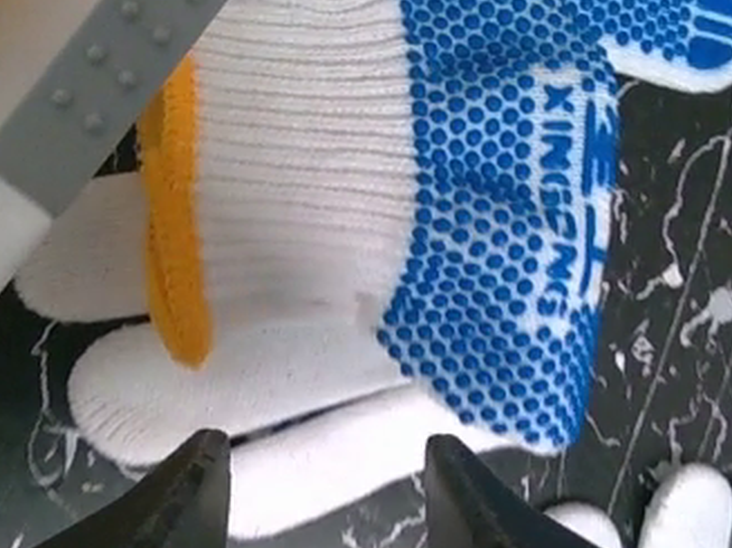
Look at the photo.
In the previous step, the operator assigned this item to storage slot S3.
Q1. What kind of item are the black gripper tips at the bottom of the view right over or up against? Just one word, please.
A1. Glove

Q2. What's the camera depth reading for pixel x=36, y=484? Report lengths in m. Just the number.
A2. 0.177

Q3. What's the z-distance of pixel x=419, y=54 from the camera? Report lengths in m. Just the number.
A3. 0.182

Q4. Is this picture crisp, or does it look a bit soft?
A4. It looks a bit soft, with fine details slightly blurred.

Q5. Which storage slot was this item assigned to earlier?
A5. Storage slot S3

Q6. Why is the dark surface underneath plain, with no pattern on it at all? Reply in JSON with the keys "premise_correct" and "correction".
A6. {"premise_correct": false, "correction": "The dark surface is not plain; it has pale, marble-like veins and streaks."}

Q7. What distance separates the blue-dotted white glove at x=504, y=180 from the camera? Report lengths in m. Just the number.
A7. 0.180

